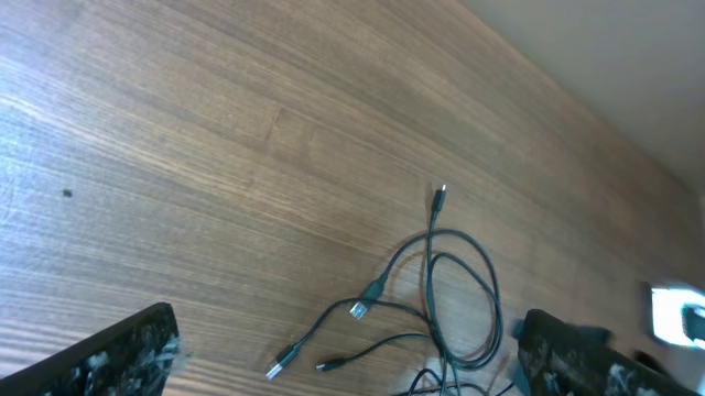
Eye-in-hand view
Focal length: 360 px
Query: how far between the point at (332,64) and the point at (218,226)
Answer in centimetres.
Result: 20.5
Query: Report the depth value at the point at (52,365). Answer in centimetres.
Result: 6.1
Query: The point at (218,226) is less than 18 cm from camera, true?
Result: No.
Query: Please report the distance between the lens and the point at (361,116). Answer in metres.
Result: 0.383
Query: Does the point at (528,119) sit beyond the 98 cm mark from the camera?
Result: No.
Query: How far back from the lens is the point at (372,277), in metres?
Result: 0.352
